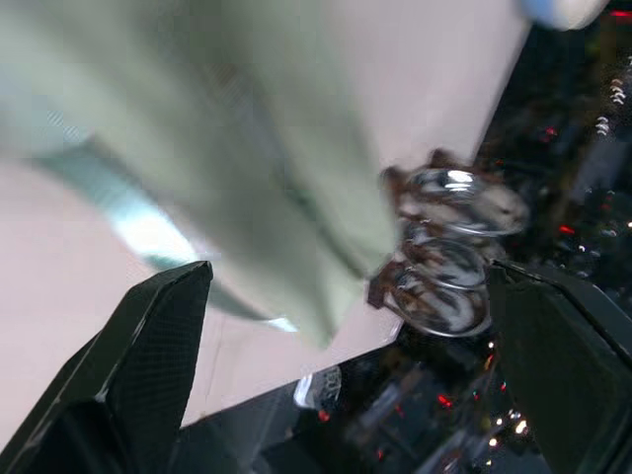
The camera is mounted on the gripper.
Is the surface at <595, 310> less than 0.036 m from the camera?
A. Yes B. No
B. No
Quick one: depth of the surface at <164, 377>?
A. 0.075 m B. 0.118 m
A. 0.075 m
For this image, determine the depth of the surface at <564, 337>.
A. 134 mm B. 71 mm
B. 71 mm
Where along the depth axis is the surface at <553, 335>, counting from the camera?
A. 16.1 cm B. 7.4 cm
B. 7.4 cm
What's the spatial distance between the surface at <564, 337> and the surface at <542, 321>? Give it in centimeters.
0.7 cm
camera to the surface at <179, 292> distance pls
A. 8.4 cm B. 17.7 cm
A. 8.4 cm
